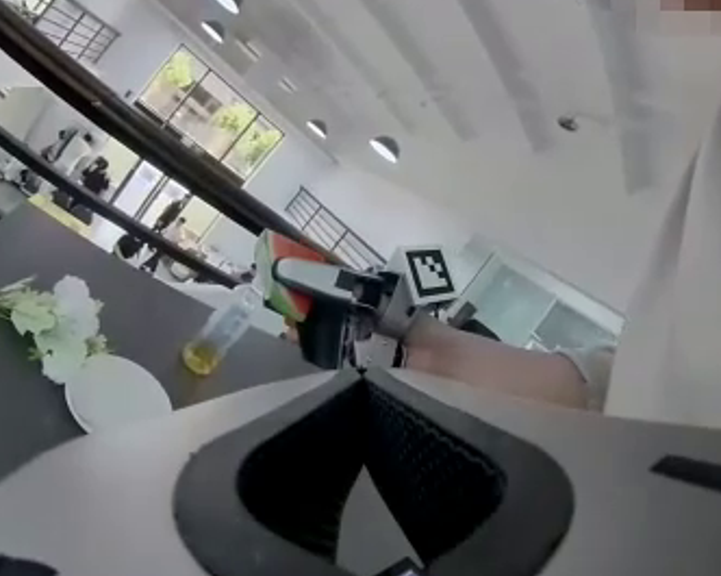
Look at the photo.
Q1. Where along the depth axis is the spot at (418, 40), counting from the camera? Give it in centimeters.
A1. Depth: 343 cm.

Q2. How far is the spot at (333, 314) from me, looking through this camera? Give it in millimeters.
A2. It's roughly 337 mm from the lens.

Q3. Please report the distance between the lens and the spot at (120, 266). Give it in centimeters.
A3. The camera is 60 cm from the spot at (120, 266).

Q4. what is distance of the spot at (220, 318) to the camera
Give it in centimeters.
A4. I'd estimate 53 cm.

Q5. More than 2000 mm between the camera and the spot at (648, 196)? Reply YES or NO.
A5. YES

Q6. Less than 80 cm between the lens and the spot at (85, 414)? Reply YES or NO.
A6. YES

